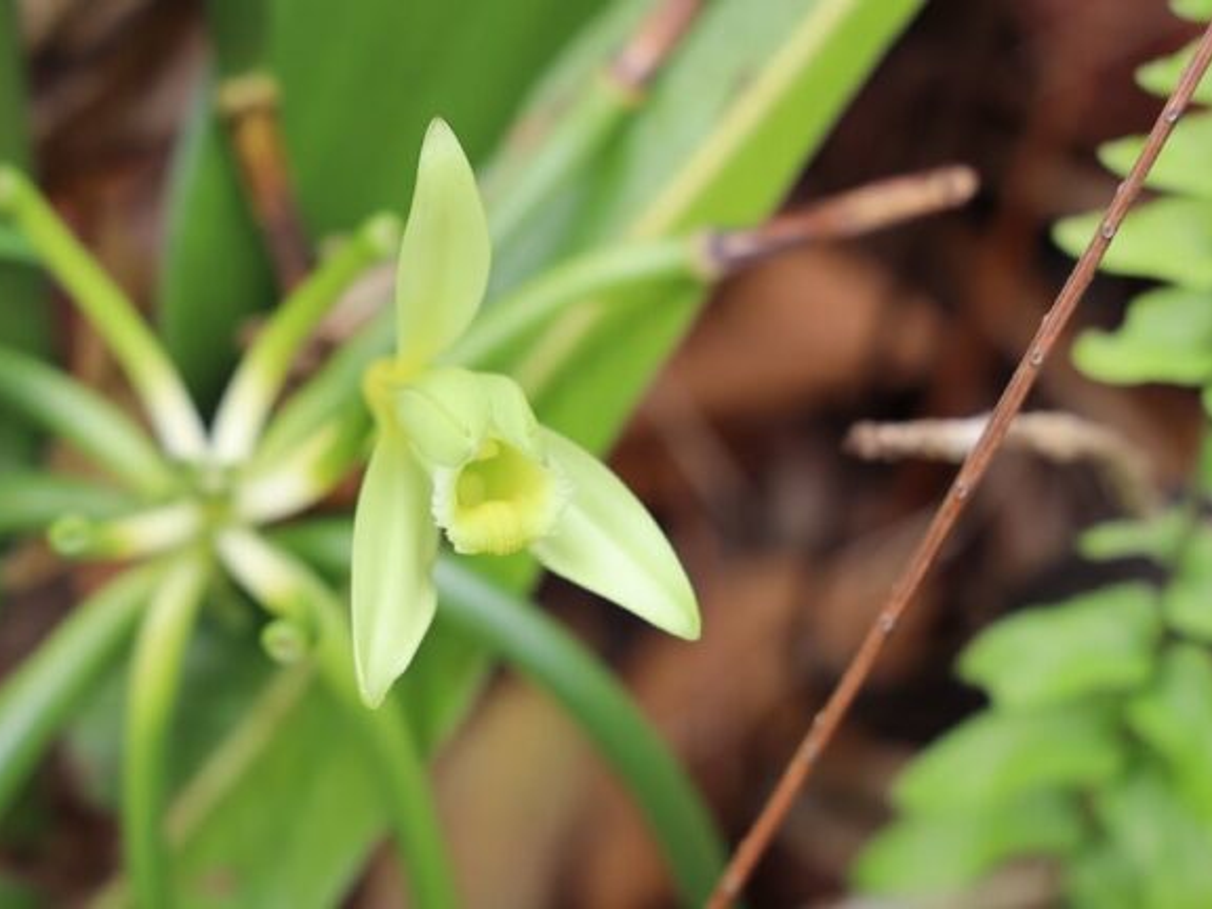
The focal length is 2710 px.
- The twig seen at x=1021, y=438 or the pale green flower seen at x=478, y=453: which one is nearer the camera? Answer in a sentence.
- Between the pale green flower seen at x=478, y=453 and the twig seen at x=1021, y=438, the nearer to the camera turns out to be the pale green flower.
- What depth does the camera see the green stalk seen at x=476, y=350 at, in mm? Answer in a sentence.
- The green stalk seen at x=476, y=350 is at a depth of 392 mm.
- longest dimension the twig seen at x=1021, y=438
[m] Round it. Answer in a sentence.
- Judging from the image, the twig seen at x=1021, y=438 is about 0.04 m long.
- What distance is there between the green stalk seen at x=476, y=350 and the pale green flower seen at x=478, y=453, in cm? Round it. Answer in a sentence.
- The distance separating the green stalk seen at x=476, y=350 and the pale green flower seen at x=478, y=453 is roughly 8 cm.
